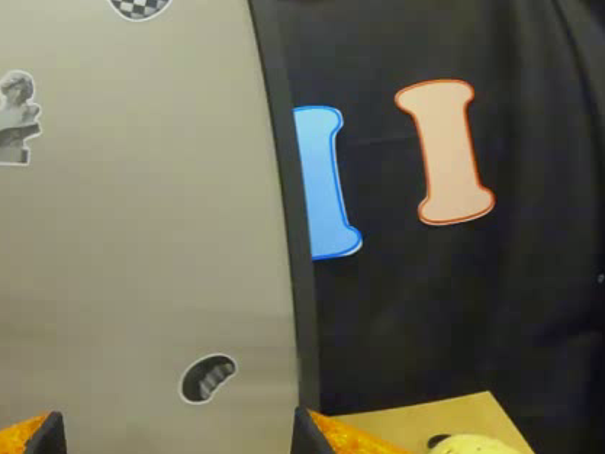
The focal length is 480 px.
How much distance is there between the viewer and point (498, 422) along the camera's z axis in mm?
769

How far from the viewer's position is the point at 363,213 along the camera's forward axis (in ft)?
2.929

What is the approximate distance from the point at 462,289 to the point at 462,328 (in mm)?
97

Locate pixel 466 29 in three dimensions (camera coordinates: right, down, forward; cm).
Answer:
(38.1, -46.5, 87.8)

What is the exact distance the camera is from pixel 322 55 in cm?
85.4

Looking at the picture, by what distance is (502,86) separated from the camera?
888 mm

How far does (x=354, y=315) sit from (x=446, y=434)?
0.328m

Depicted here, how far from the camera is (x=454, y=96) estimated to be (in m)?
0.888

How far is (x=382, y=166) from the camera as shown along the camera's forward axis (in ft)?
2.913

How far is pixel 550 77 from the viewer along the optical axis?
844 mm

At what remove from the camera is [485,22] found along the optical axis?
878 millimetres

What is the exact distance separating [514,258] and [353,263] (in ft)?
1.165

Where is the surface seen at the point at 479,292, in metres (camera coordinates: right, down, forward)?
(0.383, 0.150, 0.931)

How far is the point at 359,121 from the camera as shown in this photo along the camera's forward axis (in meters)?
0.875

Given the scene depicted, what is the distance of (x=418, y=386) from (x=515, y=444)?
304 mm

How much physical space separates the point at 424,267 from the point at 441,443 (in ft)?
1.323

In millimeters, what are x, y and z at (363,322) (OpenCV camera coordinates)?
(130, 216, 923)

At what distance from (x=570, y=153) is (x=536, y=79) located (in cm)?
18.4
